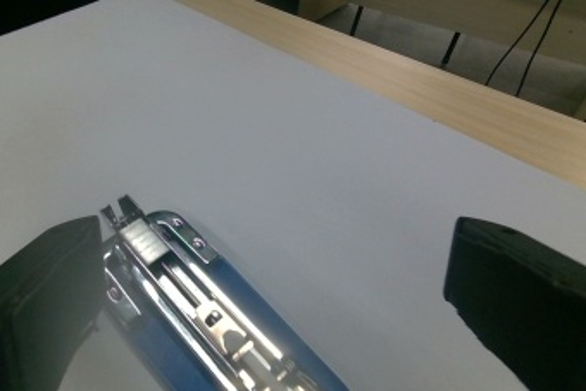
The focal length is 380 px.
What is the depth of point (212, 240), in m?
0.203
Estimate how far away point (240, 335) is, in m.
0.135
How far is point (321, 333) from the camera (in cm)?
16.6
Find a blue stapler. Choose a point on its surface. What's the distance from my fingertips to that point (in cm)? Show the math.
Where the fingertips would meet: pixel (270, 227), depth ≈ 11.2 cm
Blue stapler: pixel (230, 359), depth ≈ 13.1 cm
Forward = object depth - fingertip depth = 13.1 - 11.2 = 1.9 cm
Right of the fingertips ≈ -1.3 cm
Down from the fingertips ≈ 4.7 cm
Straight-line distance = sqrt(forward^2 + right^2 + down^2) = sqrt(1.9^2 + (-1.3)^2 + 4.7^2) = 5.2 cm
